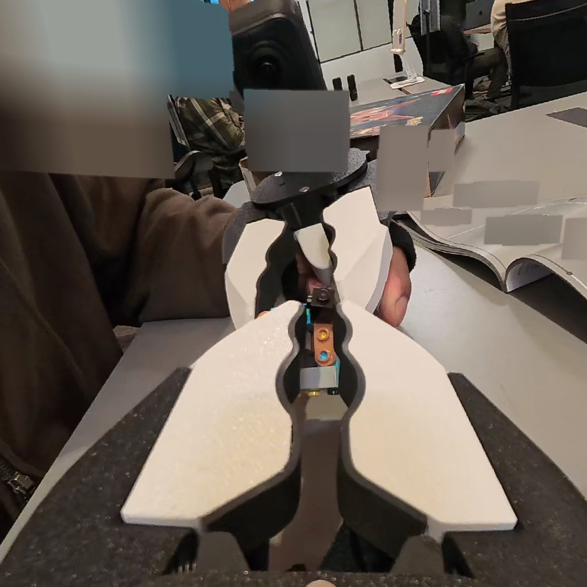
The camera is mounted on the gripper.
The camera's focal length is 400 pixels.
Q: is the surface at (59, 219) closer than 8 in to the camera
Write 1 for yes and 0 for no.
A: 0
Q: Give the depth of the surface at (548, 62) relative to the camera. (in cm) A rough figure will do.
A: 182 cm.
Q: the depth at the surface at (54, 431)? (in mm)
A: 288 mm.
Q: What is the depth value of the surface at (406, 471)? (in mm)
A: 68 mm.
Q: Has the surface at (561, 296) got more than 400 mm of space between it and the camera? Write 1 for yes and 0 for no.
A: 0
